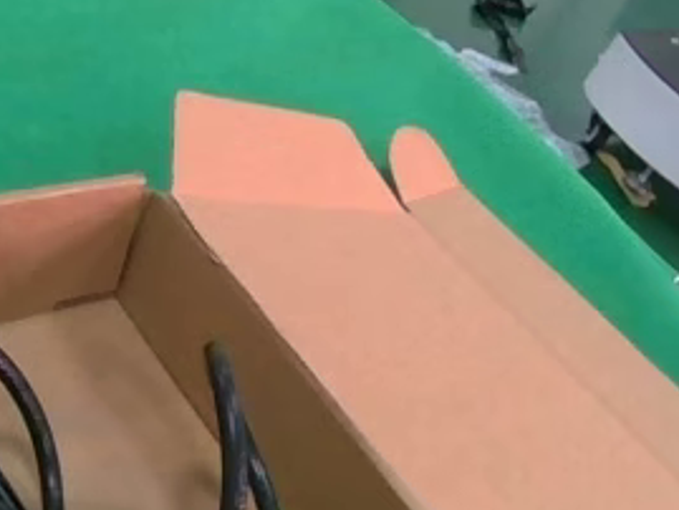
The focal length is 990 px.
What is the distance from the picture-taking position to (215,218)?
356 mm

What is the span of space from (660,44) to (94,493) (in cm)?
220.0

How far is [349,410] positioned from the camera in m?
0.312

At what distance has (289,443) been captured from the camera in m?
0.323

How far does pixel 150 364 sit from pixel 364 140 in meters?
0.218

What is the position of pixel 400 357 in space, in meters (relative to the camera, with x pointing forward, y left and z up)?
(0.374, -0.021, -0.037)

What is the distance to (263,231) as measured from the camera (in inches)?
14.74

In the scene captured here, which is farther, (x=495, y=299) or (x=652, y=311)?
(x=652, y=311)

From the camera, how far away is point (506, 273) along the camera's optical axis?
1.612 feet

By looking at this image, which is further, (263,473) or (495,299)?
(495,299)

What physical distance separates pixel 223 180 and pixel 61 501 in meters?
0.141

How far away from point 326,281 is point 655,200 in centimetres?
200.5

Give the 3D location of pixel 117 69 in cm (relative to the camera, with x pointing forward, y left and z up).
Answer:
(48.5, 11.2, 9.3)

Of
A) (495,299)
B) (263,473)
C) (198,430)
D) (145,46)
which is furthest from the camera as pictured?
(145,46)

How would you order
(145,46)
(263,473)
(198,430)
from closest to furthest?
(263,473) → (198,430) → (145,46)

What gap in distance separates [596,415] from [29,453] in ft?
0.788

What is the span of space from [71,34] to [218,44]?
0.292 ft

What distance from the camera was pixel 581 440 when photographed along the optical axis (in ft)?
1.364

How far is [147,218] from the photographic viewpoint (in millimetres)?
350

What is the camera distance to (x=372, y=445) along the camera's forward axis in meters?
0.306

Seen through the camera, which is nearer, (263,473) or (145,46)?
(263,473)

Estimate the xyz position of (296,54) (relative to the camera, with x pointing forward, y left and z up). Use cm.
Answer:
(57.3, 2.5, 11.6)

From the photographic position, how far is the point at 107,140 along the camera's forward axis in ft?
1.446
